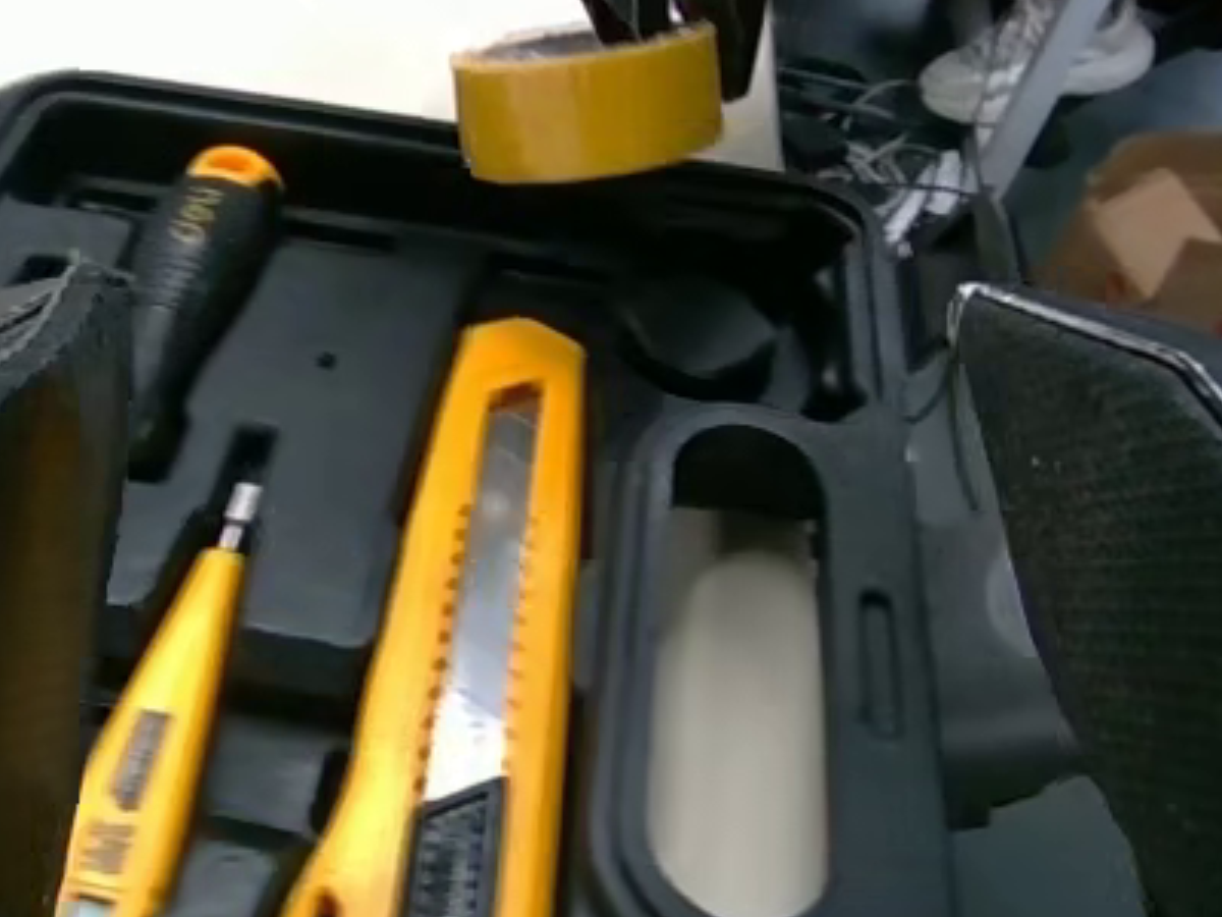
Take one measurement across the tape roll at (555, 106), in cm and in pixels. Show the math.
Physical span ≈ 4.5 cm
Edge pixels: (459, 113), (718, 96)
Apparent span = √((718 - 459)² + (113 - 96)²) = 260 px
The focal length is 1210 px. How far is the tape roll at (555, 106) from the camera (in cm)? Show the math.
Distance from the camera = focal length × physical span / apparent span = 1210 × 4.5 / 260 = 20.9 cm
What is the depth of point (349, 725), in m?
0.186
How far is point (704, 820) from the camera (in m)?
0.197
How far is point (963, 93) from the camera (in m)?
1.255
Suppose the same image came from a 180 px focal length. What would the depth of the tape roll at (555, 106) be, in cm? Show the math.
Distance from the camera = focal length × physical span / apparent span = 180 × 4.5 / 260 = 3.1 cm
